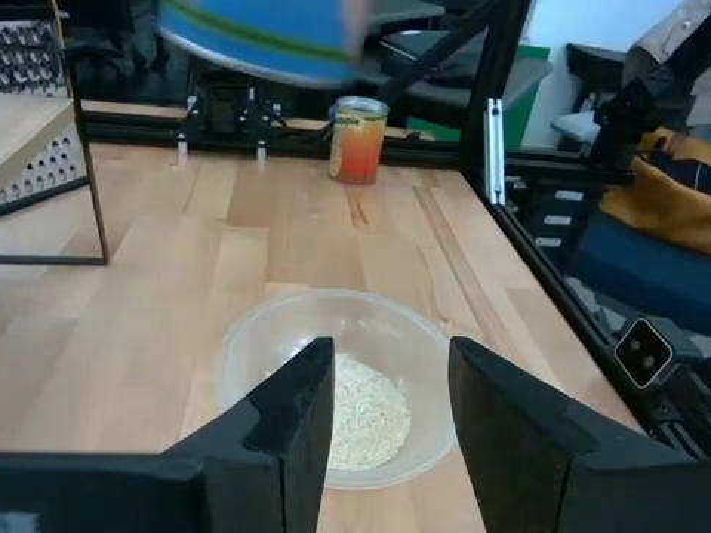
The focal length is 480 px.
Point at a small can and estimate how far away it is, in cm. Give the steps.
Position in the image: (359, 111)
Endpoints: (350, 184), (363, 98)
Size in the image = sqrt((363 - 350)**2 + (184 - 98)**2) = 87 px
True size ~ 10.9 cm
Distance = focal length * true size / size in the image = 480 * 10.9 / 87 = 60.1 cm
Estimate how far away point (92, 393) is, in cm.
31.3
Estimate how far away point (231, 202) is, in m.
0.56
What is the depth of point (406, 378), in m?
0.34
